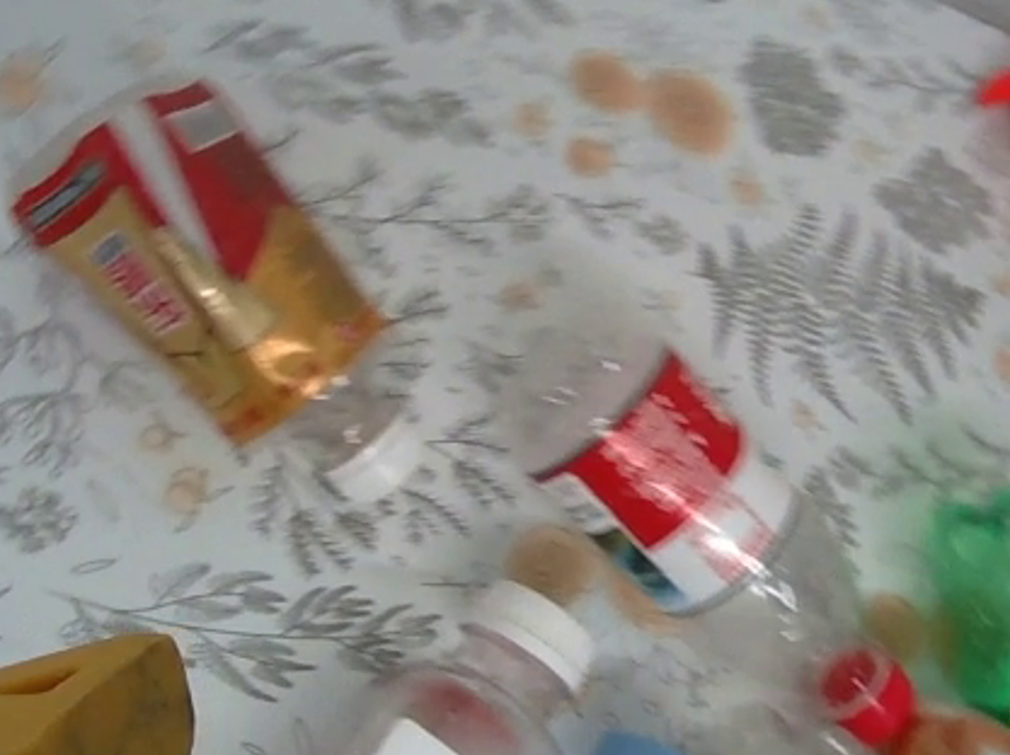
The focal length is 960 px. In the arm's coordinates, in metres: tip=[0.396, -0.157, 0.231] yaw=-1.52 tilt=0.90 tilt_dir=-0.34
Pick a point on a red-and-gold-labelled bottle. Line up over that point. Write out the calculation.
Red-and-gold-labelled bottle: pixel (207, 274)
Going straight down, the gripper lands at: (287, 686)
Offset right in the picture ≈ -0.039 m
Offset up in the picture ≈ 0.100 m
Picture right, in the arm's axes = (cos(yaw), sin(yaw)) = (cos(-1.52), sin(-1.52)) = (0.051, -0.999)
Picture up, in the arm's axes = (-sin(yaw), cos(yaw)) = (0.999, 0.051)
Move = offset right · picture right + offset up · picture up = -0.039 · (0.051, -0.999) + 0.100 · (0.999, 0.051) = (0.098, 0.044) m
New position = tip + move = (0.396, -0.157) + (0.098, 0.044) = (0.494, -0.113) m
Length of the move = √(0.098² + 0.044²) = 0.107 m
Lined up before the move (within 0.02 m)? 0.107 ≥ 0.02, so no
